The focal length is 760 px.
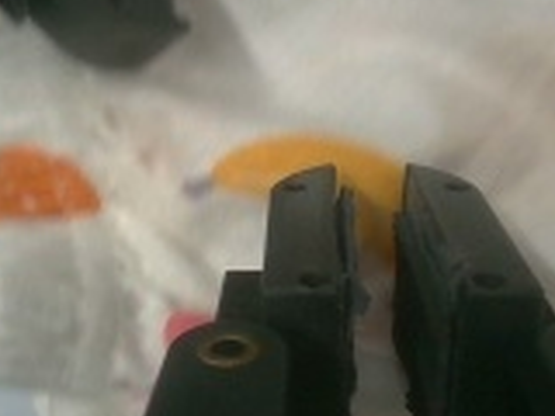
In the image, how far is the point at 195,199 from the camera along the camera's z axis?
10.1cm

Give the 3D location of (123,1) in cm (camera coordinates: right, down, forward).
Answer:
(-2.3, -3.1, 11.2)

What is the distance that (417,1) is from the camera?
0.361 ft

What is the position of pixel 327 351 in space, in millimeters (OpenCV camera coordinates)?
(5, 14, 73)

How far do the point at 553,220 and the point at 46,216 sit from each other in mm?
67

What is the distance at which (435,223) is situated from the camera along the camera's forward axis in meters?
0.082

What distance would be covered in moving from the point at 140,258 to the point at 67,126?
3.2cm

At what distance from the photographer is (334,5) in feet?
0.384

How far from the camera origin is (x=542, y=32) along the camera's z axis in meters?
0.102

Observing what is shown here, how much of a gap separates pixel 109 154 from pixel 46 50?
4.5 centimetres

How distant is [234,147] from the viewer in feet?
0.341

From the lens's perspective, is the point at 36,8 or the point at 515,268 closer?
the point at 515,268

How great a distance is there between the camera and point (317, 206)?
8.8 centimetres

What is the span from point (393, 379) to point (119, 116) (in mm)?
58

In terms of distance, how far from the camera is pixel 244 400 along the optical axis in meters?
0.061

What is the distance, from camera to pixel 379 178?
9.8 centimetres

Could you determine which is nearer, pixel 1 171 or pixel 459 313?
pixel 459 313

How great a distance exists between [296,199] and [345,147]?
1.5 cm

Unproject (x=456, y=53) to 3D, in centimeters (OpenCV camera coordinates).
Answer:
(2.4, -2.1, 10.2)

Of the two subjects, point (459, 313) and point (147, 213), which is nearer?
point (459, 313)

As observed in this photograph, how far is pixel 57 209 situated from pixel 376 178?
4.4cm
